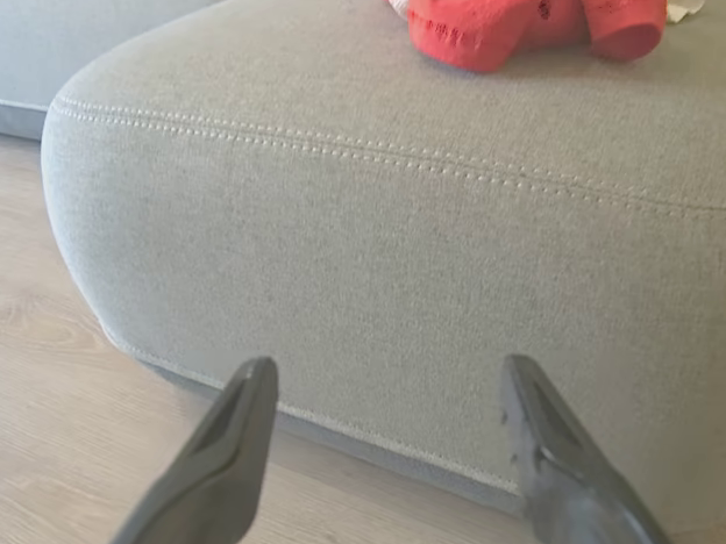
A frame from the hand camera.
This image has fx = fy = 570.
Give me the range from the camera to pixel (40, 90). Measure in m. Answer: ~1.030 meters
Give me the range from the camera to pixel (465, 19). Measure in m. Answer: ~0.319 meters
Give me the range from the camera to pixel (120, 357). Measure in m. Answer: ~0.699 meters
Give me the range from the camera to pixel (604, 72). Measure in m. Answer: ~0.318 meters
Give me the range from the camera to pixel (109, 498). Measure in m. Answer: ~0.541 meters
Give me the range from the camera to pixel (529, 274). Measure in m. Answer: ~0.290 meters
